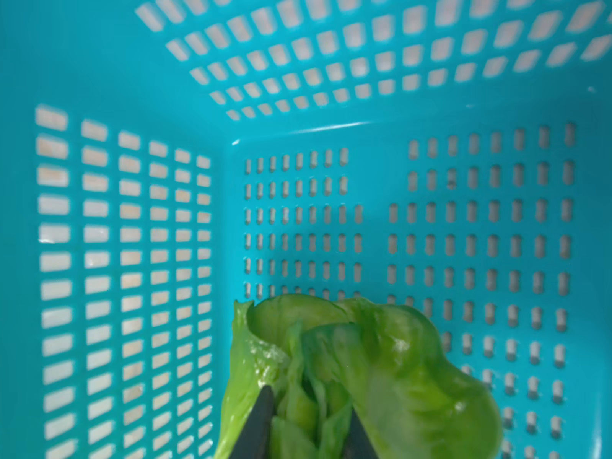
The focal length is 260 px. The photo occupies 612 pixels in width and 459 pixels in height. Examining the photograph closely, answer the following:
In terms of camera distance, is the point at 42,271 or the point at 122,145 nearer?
the point at 42,271

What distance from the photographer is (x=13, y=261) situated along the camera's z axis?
3.66 inches

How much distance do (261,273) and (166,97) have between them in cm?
10.6

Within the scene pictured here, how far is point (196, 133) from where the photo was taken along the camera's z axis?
0.516 ft

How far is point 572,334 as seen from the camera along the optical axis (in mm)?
115

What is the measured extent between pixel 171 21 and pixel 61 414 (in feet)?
0.531

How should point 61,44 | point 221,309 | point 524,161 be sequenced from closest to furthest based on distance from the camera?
point 61,44 → point 524,161 → point 221,309

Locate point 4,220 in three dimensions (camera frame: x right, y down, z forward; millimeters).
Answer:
(-108, -3, 91)

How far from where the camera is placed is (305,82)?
0.134 metres

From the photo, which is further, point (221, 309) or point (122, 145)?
point (221, 309)

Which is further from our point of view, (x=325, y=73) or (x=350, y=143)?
(x=350, y=143)

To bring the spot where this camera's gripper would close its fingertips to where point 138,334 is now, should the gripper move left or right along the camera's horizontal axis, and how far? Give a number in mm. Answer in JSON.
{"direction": "left", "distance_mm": 90}

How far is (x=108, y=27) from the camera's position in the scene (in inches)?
4.04

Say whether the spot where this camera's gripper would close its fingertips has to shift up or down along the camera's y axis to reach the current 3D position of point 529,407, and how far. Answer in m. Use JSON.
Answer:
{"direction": "down", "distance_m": 0.024}

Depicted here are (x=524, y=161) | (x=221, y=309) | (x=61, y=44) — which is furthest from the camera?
(x=221, y=309)

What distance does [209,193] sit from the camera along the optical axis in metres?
0.170

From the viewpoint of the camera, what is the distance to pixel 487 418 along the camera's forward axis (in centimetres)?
10.3

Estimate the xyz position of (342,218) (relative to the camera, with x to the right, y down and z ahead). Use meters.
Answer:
(0.021, -0.005, 0.151)

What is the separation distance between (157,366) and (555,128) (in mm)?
230

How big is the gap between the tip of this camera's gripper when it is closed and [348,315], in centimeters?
4.0

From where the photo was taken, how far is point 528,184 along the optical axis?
0.397ft

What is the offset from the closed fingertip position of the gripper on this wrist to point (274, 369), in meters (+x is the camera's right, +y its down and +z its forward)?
(-0.012, -0.005, 0.003)

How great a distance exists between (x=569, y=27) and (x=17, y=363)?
239 mm

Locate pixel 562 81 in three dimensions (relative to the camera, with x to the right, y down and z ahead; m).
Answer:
(0.110, -0.059, 0.115)

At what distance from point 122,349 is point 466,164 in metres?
0.194

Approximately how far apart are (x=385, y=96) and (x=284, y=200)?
7.7 centimetres

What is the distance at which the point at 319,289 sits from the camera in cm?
15.5
